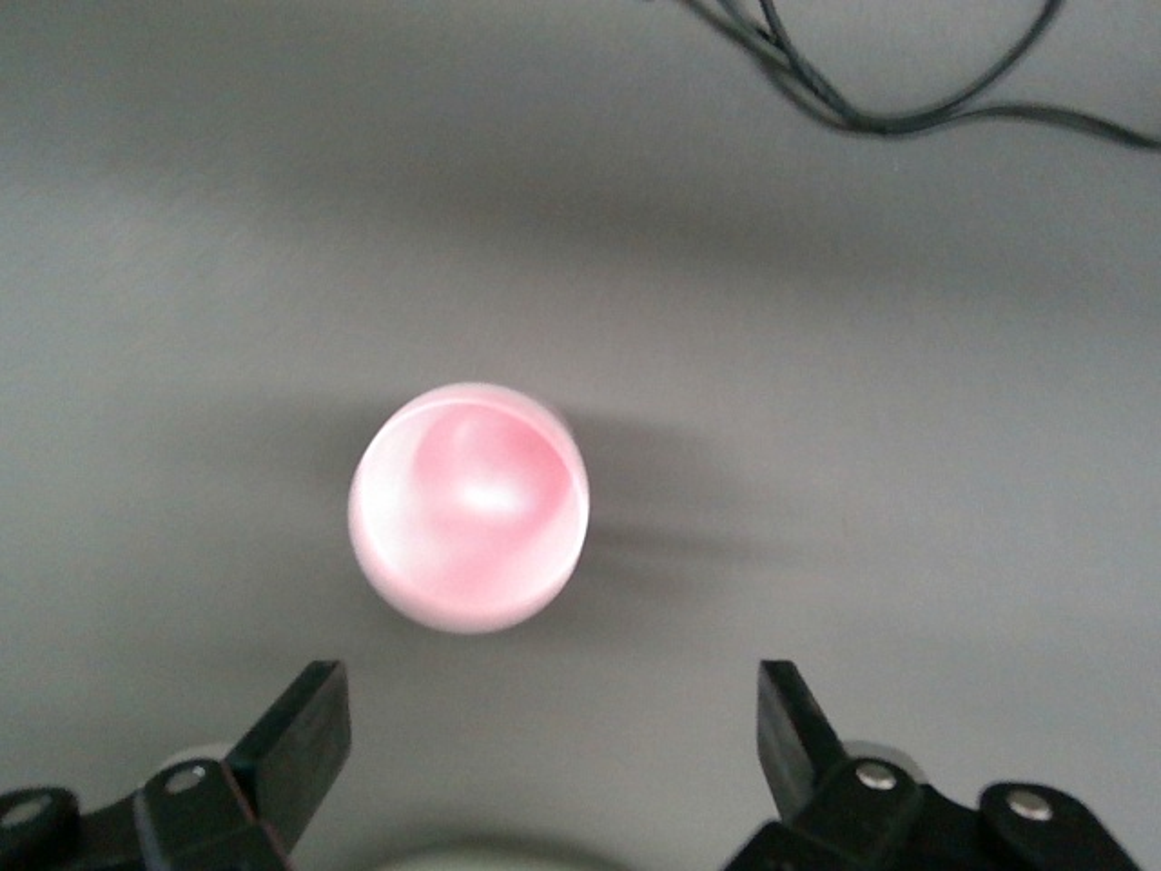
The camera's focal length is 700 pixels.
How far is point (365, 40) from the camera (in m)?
0.29
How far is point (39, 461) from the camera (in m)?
0.32
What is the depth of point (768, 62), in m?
0.28
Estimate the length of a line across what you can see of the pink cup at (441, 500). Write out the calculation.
Real size ≈ 7.6 cm
Edges: (355, 479), (584, 536)
Apparent size = √((584 - 355)² + (536 - 479)²) = 236 px
